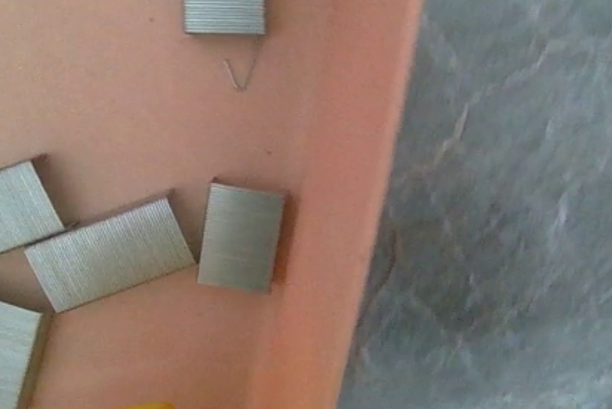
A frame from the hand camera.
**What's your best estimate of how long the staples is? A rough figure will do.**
About 26 mm

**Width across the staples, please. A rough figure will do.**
About 13 mm

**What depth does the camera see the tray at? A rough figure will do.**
About 96 mm

